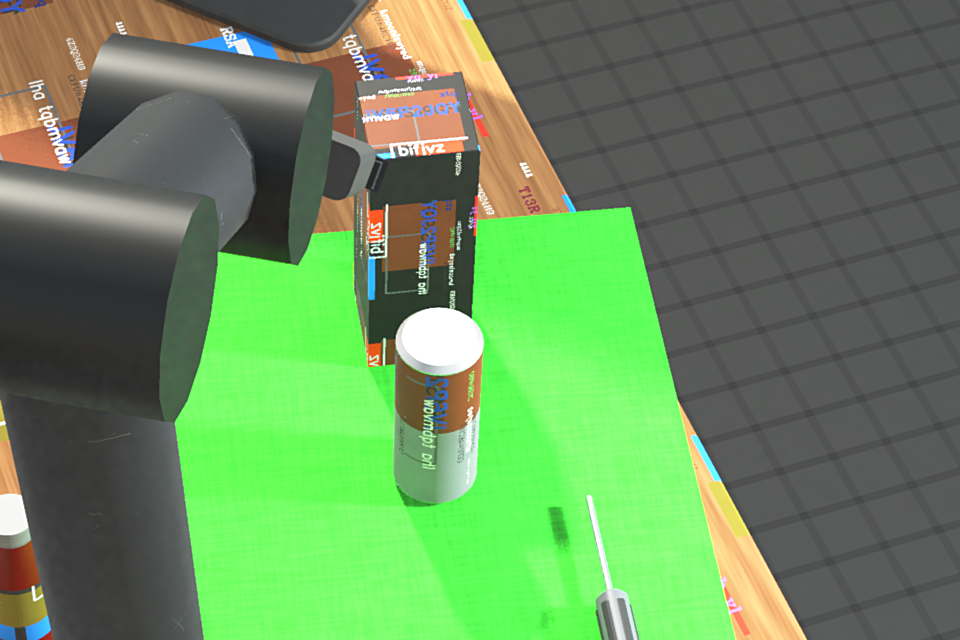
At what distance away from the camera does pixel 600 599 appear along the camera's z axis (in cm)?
188.0

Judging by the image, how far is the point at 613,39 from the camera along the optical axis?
3478 mm

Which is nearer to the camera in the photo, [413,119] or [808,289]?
[413,119]

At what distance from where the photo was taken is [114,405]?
124.2 centimetres

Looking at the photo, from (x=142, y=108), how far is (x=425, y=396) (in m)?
0.493

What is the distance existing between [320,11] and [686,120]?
122.1 cm

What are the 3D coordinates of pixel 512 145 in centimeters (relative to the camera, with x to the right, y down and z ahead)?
(2.3, -12.2, 215.7)

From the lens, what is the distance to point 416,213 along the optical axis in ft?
6.277

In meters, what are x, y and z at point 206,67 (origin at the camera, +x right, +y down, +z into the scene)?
(-0.127, -0.117, 1.433)

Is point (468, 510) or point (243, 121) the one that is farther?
point (468, 510)

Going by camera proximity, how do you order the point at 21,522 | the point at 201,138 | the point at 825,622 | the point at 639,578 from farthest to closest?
1. the point at 825,622
2. the point at 639,578
3. the point at 21,522
4. the point at 201,138

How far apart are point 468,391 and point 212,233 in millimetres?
605

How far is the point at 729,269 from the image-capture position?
10.675ft

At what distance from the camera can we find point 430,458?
1.907 m

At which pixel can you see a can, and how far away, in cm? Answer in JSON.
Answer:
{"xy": [437, 404], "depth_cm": 186.7}

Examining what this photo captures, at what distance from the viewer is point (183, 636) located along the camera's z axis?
1.471m

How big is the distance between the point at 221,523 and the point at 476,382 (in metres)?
0.192

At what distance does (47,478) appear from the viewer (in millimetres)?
1326
